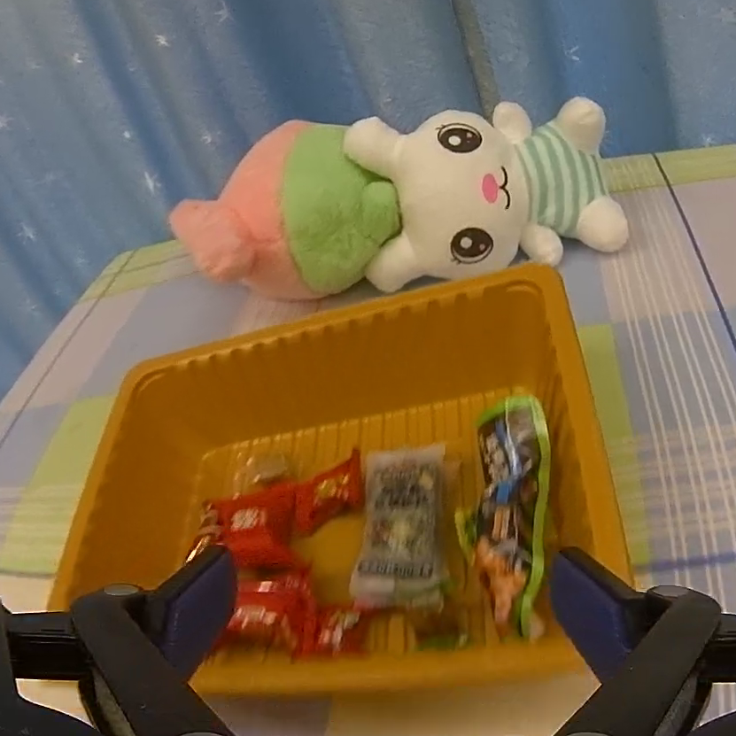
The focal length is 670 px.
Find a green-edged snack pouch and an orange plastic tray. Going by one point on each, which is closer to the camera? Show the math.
Green-edged snack pouch: at (500, 536), depth ~ 27.8 cm
Orange plastic tray: at (412, 368), depth ~ 38.0 cm
Compare the depths: 27.8 < 38.0
Closer to the camera: green-edged snack pouch
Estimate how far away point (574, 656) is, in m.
0.208
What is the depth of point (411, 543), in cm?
30.8
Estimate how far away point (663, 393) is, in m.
0.353
